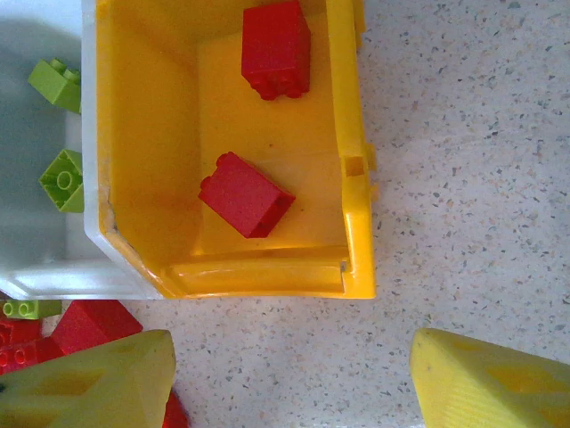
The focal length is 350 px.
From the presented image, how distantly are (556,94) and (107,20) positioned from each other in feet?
0.742

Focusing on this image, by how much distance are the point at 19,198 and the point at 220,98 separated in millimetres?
153

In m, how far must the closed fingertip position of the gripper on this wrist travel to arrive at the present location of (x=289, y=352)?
0.128

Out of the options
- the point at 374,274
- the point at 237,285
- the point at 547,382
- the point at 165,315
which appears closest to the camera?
the point at 547,382

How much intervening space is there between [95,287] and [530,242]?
0.806 ft

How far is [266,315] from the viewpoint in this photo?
0.217 meters

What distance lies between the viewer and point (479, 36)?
0.188 metres

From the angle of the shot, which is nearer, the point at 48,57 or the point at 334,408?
the point at 334,408

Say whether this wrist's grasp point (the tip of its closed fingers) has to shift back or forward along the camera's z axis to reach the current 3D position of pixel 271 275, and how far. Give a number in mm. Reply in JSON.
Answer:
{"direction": "forward", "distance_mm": 81}

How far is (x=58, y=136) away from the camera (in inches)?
10.40

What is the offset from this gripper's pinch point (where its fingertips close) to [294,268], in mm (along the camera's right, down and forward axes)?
(2, -10, 76)

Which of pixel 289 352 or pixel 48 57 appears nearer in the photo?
pixel 289 352

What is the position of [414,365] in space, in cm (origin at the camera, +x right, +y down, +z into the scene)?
(3.4, 3.9, 9.1)

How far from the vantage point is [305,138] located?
21.2 centimetres

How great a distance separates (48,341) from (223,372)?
0.386 feet

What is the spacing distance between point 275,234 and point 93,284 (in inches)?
4.51

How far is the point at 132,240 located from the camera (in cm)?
16.7

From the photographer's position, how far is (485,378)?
0.211ft

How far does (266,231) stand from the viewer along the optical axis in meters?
0.206

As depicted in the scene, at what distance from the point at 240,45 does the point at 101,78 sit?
97 mm

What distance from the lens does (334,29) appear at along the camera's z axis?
13.4 centimetres

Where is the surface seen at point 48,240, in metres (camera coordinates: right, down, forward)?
(-0.173, 0.017, 0.251)

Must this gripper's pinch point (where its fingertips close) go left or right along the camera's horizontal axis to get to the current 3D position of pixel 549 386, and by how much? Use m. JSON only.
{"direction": "right", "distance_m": 0.047}

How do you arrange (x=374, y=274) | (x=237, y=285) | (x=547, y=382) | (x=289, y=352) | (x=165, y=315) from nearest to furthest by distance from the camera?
(x=547, y=382) < (x=374, y=274) < (x=237, y=285) < (x=289, y=352) < (x=165, y=315)

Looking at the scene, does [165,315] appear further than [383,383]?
Yes

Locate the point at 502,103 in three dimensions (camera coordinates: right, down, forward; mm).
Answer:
(115, -60, 183)

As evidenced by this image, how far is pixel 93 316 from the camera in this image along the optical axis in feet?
0.730
